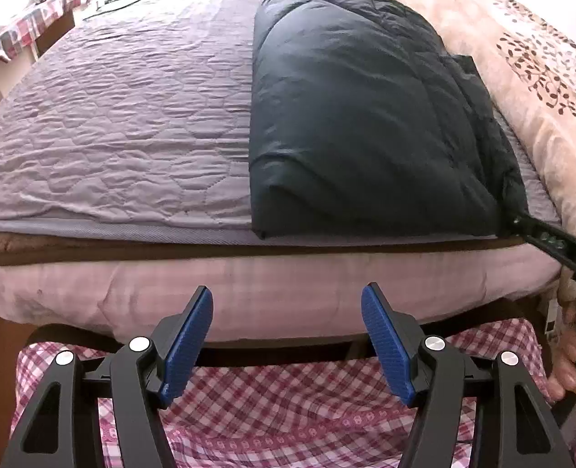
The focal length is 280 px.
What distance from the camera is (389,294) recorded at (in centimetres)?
22.7

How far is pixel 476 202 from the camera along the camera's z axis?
17.0 centimetres

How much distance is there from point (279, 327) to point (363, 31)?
0.832ft

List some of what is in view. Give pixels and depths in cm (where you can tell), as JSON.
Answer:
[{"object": "floral beige duvet", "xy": [532, 58]}, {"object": "grey quilted bed cover", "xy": [118, 122], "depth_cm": 24.7}, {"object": "dark green quilted jacket", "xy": [364, 113], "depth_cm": 16.1}]

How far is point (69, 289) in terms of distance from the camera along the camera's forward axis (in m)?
0.182

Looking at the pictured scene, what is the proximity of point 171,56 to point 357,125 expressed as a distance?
0.330 m

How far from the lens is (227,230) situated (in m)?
0.207

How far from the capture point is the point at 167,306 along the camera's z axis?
0.653 ft

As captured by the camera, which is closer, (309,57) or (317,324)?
(309,57)

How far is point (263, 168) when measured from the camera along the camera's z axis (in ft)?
0.552

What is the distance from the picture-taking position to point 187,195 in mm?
214

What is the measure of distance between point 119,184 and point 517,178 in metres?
0.362

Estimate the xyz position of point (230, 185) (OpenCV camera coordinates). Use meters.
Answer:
(-0.048, -0.040, 0.224)

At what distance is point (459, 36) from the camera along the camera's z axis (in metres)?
0.466

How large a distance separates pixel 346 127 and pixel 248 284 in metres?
0.132

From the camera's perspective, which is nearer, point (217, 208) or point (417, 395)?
point (417, 395)

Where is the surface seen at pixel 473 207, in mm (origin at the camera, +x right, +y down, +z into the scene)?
(135, -18, 171)

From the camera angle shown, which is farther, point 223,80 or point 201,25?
point 201,25
